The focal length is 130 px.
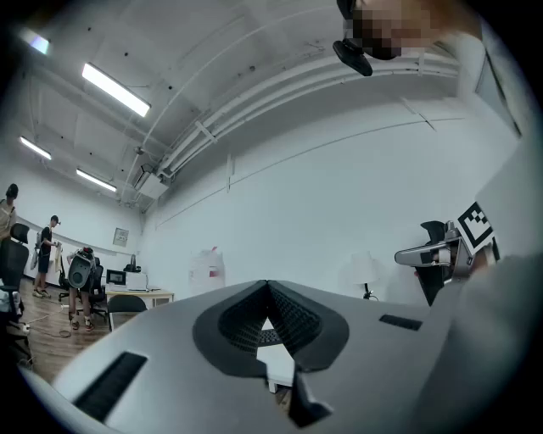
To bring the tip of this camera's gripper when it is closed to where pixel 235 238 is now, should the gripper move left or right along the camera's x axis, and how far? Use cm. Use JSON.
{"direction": "left", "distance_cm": 36.7}

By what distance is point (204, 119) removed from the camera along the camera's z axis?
52.67 inches

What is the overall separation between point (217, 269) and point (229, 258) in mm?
173

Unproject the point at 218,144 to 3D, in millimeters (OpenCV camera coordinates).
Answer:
(-1026, -1423, 2233)

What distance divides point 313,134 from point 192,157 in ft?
5.973

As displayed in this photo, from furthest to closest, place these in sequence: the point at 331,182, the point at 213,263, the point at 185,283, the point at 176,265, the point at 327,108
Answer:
the point at 176,265 > the point at 185,283 > the point at 327,108 > the point at 213,263 > the point at 331,182

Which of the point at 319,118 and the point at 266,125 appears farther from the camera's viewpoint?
the point at 266,125

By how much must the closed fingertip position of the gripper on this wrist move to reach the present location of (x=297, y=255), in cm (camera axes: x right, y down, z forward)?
(19.7, 24.8, 83.2)

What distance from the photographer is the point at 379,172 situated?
2.679 feet

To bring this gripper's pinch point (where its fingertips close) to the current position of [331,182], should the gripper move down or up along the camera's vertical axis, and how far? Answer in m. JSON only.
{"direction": "up", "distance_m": 0.336}

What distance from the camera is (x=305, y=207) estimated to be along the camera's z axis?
1035 millimetres

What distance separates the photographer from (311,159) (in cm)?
115.1

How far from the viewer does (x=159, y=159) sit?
6.862ft

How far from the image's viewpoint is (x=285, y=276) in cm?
92.9

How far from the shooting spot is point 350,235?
2.656ft

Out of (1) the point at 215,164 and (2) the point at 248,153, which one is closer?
(2) the point at 248,153

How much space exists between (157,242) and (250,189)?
105.52 inches

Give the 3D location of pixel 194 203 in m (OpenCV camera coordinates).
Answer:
(-1.237, -0.218, 1.910)

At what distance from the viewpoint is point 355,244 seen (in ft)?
2.556

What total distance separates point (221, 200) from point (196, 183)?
98.8cm

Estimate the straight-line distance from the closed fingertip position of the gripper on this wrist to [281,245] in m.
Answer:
0.941

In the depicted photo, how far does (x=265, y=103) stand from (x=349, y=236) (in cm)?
165.6

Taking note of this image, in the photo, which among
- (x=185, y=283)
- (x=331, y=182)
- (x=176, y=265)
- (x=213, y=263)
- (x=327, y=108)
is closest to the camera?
(x=331, y=182)

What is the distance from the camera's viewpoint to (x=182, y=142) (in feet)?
4.831

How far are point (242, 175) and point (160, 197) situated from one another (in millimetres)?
3298

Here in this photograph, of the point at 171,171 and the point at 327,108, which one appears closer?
the point at 327,108

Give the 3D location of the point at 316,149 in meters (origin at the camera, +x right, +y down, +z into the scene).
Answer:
(0.467, -0.673, 1.160)
